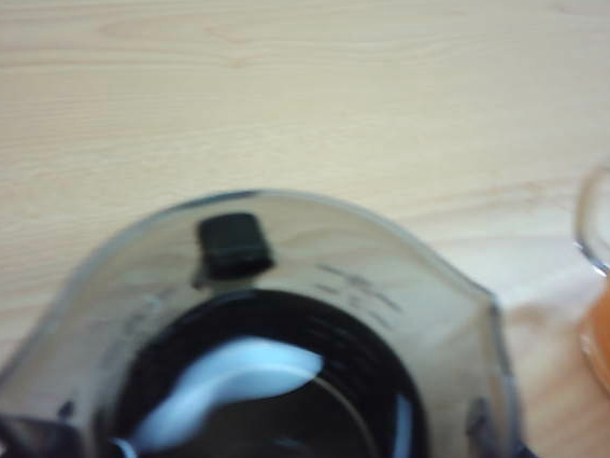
Tell me the distance from the viewpoint to point [110, 138]. -> roughly 18.2 cm
Work out whether point [81, 44] or point [197, 16] is the more distant one. -> point [197, 16]
Compute the depth of point [317, 97] in camera coordinates. -> roughly 22.1 cm
From where this photo was taken, how far away is point [265, 198]? -> roughly 17.1 cm
From where this photo was taken, how far away is point [356, 251]? -> roughly 16.3 cm
Give the depth of point [516, 430] relative to the camera. -> roughly 12.2 cm
Measure the straight-line distance from point [110, 138] to point [356, 251]. -> roughly 9.9 cm
Judging from the image, how far is point [265, 198] from point [317, 97]? -> roughly 7.2 cm
